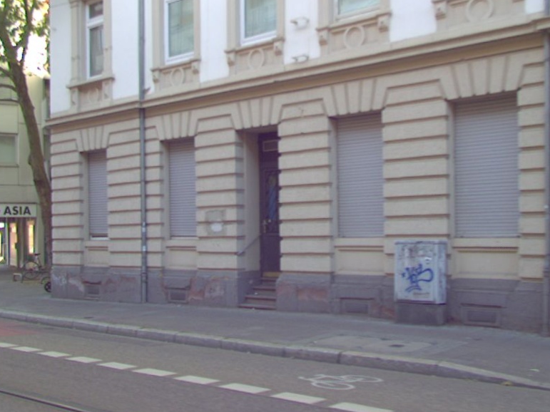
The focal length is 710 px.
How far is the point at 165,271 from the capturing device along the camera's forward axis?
15.6m

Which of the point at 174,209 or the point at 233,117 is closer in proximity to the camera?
the point at 233,117

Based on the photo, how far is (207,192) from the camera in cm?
1465

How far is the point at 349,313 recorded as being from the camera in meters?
12.3

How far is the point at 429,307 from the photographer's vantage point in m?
11.0

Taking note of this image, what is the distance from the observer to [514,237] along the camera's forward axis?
35.2 feet

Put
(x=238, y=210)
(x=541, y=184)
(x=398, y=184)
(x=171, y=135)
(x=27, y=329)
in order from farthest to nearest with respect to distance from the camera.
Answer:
(x=171, y=135), (x=238, y=210), (x=27, y=329), (x=398, y=184), (x=541, y=184)

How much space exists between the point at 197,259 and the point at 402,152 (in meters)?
5.37

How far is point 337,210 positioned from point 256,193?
228cm

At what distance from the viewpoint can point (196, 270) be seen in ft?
49.2

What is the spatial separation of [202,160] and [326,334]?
562 cm

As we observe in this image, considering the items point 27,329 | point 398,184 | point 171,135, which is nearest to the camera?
point 398,184

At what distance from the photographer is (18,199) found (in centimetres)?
3197

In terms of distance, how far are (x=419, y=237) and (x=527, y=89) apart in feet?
8.97

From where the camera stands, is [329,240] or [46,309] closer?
[329,240]

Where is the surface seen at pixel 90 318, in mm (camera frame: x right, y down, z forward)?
(-3485, 2068, 13311)

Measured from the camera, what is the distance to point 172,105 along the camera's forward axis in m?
15.3

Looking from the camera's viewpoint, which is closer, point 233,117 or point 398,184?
point 398,184

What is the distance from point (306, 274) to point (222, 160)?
3026mm

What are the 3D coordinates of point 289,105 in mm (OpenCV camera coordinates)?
(261, -1811, 13307)

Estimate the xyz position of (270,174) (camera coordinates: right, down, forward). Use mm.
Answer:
(-108, -618, 14506)

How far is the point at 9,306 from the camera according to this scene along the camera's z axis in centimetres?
1666

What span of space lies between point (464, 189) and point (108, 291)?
8.79 metres
